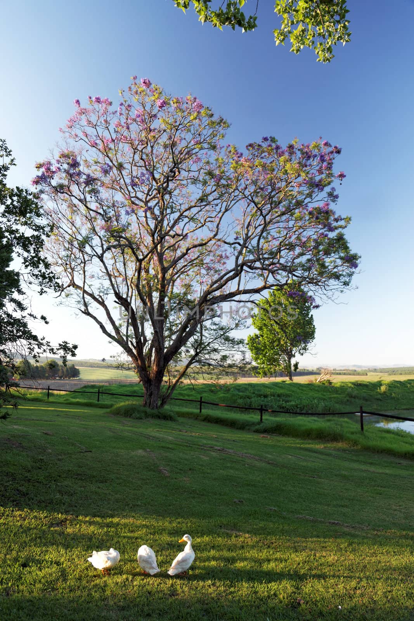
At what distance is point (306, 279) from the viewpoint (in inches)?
616

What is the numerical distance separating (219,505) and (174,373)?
504 inches

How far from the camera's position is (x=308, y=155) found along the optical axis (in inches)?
604

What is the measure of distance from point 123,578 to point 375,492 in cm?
661

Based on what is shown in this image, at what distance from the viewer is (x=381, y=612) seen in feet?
10.6

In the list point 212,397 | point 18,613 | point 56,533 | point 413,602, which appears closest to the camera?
point 18,613

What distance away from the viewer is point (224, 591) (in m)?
3.33

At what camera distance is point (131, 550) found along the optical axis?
397cm

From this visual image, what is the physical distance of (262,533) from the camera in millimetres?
4883

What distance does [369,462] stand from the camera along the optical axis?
11.6m

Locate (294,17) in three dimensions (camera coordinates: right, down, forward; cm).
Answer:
(159, -531, 655)

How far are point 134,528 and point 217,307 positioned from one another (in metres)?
13.1

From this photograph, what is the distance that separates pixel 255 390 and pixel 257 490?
25.4 meters

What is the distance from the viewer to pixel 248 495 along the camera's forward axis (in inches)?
257

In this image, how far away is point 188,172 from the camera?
56.2ft

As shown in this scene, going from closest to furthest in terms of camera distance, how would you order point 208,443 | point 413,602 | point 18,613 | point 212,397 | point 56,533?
point 18,613 < point 413,602 < point 56,533 < point 208,443 < point 212,397

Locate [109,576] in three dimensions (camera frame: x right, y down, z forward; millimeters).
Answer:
(-938, 2551, 3469)

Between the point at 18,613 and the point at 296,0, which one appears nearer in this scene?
the point at 18,613

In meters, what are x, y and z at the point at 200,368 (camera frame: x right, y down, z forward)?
(-0.31, 2.86, 17.95)

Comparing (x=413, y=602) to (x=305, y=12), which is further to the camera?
(x=305, y=12)

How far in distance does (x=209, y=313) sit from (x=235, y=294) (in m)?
1.57

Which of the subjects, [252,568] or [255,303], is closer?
[252,568]

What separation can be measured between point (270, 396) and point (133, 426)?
2000 cm
